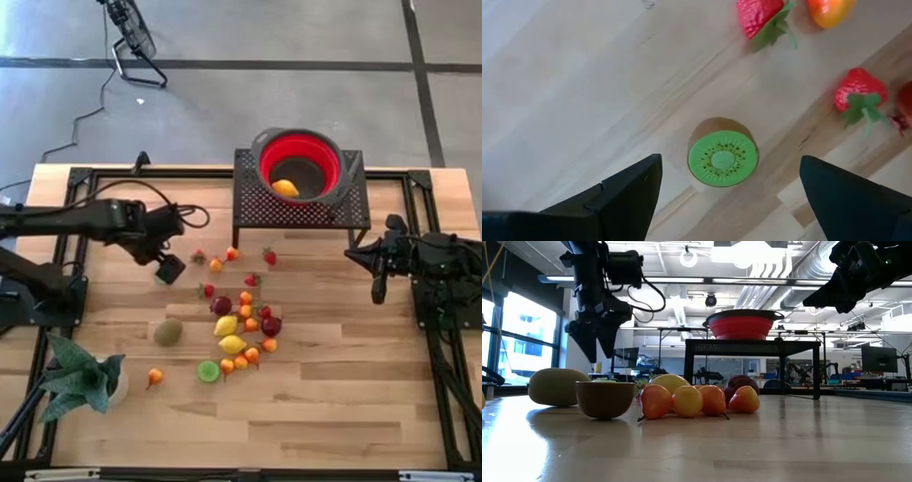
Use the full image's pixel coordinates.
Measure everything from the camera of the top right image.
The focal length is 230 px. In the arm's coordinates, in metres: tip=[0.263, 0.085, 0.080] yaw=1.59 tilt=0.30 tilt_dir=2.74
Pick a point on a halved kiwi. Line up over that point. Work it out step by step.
Halved kiwi: at (723, 159)
Where the gripper would land: (717, 153)
Error right in the image ≈ 0.005 m
Error up in the image ≈ -0.004 m
Image right, in the arm's axes = (cos(yaw), sin(yaw)) = (cos(1.59), sin(1.59)) = (-0.019, 1.000)
Image up, in the arm's axes = (-sin(yaw), cos(yaw)) = (-1.000, -0.019)
Move = error right · image right + error up · image up = 0.005 · (-0.019, 1.000) + (-0.004) · (-1.000, -0.019) = (0.004, 0.005) m
Target = tip + move = (0.263, 0.085) + (0.004, 0.005) = (0.267, 0.090) m
Length of the move = √(0.004² + 0.005²) = 0.006 m
Lined up before moving (within 0.02 m)? 0.006 < 0.02, so yes
